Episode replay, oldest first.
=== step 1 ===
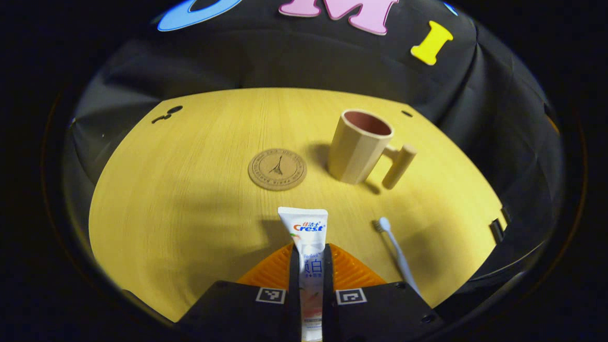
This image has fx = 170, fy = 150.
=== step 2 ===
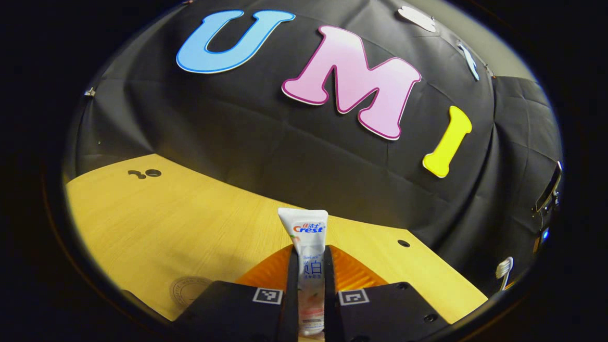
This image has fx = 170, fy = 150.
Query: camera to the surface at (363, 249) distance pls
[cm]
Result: About 38.0 centimeters.
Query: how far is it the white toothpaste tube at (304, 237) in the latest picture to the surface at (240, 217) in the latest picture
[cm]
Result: About 29.0 centimeters.
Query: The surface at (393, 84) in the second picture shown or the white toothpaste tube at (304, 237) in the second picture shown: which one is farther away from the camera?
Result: The surface at (393, 84) in the second picture shown.
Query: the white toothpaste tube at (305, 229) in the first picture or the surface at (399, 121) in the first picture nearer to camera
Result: The white toothpaste tube at (305, 229) in the first picture.
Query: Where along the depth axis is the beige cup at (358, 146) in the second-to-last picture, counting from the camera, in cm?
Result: About 20.4 centimeters.
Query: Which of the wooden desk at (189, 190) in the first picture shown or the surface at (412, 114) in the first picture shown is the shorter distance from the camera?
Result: The wooden desk at (189, 190) in the first picture shown.
